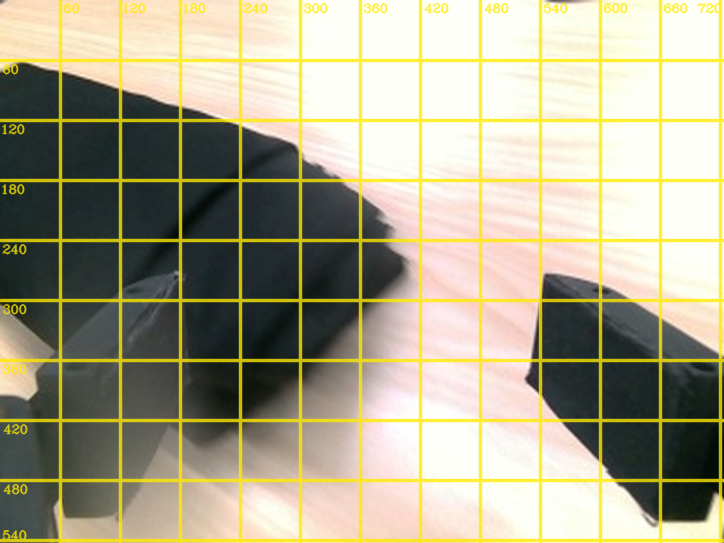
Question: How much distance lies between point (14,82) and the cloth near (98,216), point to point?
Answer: around 138 mm

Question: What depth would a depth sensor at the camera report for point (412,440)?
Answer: around 176 mm

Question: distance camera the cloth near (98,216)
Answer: around 195 mm

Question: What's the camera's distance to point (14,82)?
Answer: around 260 mm

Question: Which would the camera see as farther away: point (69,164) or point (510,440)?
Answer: point (69,164)

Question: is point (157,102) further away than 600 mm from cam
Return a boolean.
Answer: false

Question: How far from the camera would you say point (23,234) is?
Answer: around 197 mm

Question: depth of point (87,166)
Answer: around 210 mm

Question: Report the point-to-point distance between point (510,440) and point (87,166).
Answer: around 206 mm

